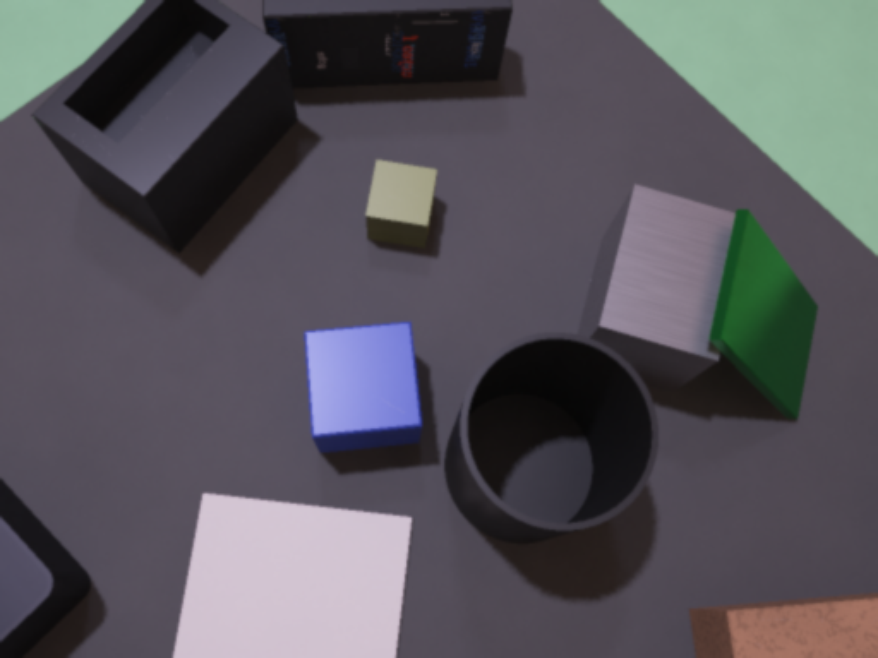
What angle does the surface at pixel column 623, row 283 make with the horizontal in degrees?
0
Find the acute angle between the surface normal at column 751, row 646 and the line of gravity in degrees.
0
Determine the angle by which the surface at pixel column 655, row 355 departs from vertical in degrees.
0
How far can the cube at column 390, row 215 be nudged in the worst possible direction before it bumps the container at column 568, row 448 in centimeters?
7.1
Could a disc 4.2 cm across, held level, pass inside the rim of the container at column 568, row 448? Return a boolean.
true
